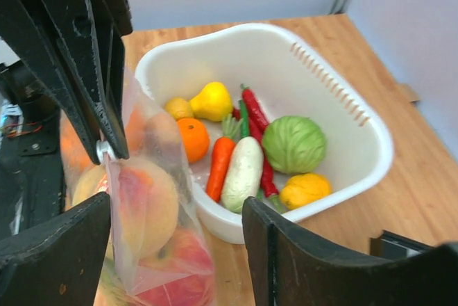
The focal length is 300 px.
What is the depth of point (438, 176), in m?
0.530
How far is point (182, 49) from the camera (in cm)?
50.2
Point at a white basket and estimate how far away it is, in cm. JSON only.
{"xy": [255, 55], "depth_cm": 54.9}
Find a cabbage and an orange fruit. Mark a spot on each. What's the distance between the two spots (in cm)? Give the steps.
Cabbage: pixel (293, 137), depth ≈ 45.4 cm
Orange fruit: pixel (191, 128), depth ≈ 49.0 cm
Gap in the image plane ≈ 15.6 cm
Depth gap = 49.0 - 45.4 = 3.6 cm
Straight-line distance = √(gap in the image plane² + depth gap²) = √(15.6² + 3.6²) = 16.0 cm
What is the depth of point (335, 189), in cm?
45.4
